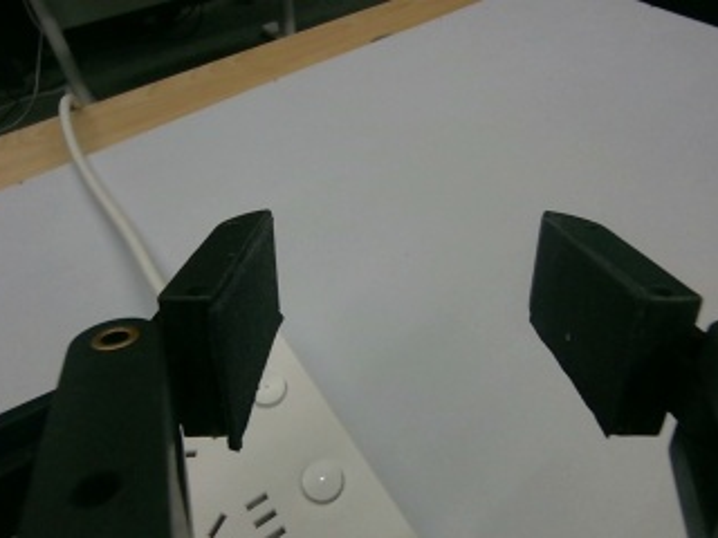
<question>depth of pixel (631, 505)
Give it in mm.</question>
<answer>192 millimetres from the camera.</answer>
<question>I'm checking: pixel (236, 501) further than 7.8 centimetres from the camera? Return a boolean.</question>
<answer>True</answer>
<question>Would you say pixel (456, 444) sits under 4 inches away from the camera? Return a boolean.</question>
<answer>False</answer>
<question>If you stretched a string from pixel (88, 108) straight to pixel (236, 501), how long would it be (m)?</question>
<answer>They're about 0.381 metres apart.</answer>
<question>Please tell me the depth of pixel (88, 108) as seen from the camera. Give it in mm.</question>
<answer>The depth is 418 millimetres.</answer>
